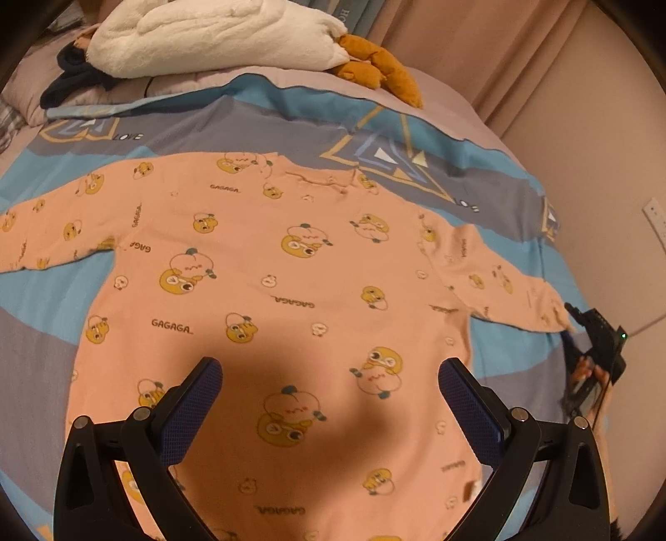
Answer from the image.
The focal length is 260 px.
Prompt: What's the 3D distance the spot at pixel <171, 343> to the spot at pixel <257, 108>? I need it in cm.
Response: 38 cm

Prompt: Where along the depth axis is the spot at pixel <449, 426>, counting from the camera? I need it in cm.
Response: 18 cm

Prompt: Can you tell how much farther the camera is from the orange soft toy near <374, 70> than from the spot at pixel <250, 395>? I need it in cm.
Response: 29 cm

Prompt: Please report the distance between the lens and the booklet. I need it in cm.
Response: No booklet in this image

